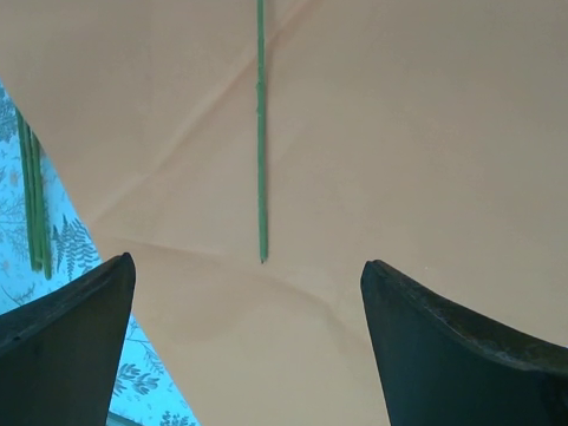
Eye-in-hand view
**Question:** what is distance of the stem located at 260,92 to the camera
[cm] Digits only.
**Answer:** 35.5

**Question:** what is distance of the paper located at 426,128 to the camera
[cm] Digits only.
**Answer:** 30.3

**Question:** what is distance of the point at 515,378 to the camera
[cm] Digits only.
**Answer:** 6.5

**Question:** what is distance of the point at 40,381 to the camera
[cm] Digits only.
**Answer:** 8.3

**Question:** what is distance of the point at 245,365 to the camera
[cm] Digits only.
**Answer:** 36.3

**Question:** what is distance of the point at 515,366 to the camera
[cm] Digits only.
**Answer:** 6.7

